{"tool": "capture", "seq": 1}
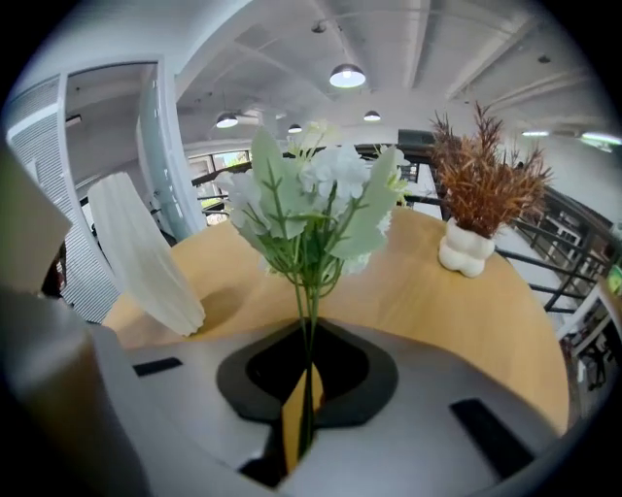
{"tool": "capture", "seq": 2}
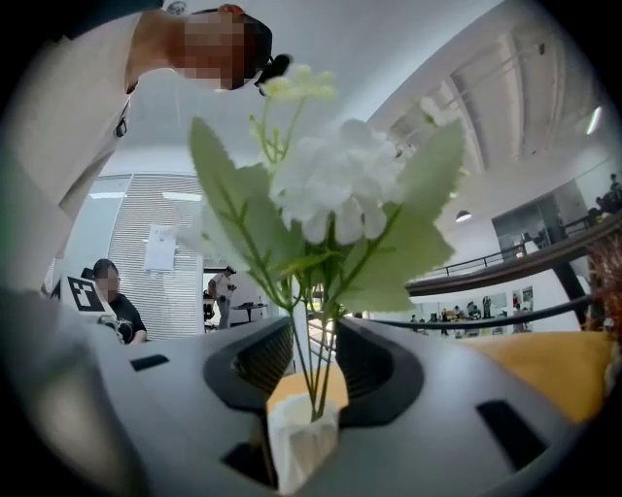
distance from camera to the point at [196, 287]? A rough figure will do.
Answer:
Around 1118 mm
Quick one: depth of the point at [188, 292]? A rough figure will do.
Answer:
Around 1085 mm
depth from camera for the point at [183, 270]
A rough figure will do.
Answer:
Around 1115 mm
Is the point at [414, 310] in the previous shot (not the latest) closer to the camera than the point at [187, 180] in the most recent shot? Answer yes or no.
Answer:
Yes
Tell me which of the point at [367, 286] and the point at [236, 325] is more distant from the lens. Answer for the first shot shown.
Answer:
The point at [367, 286]
